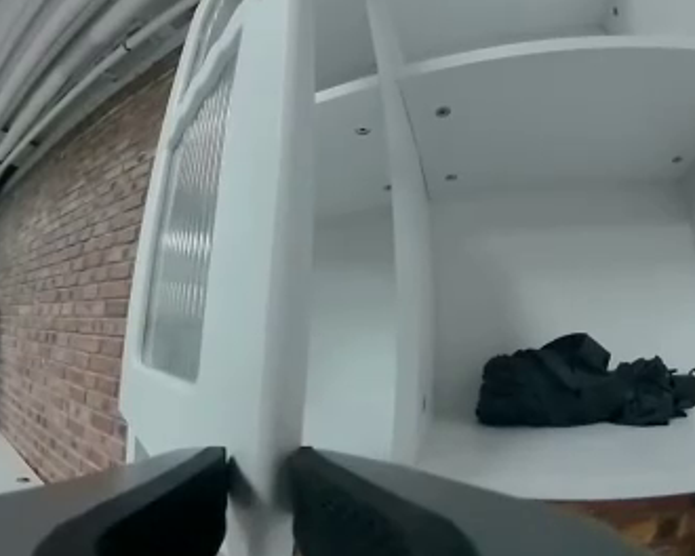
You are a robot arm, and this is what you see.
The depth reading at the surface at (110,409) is 27.4 in.
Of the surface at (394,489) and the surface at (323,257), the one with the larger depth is the surface at (323,257).
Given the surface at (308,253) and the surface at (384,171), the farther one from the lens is the surface at (384,171).
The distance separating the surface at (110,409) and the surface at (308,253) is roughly 37.5 in.
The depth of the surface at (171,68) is 40.3 in.
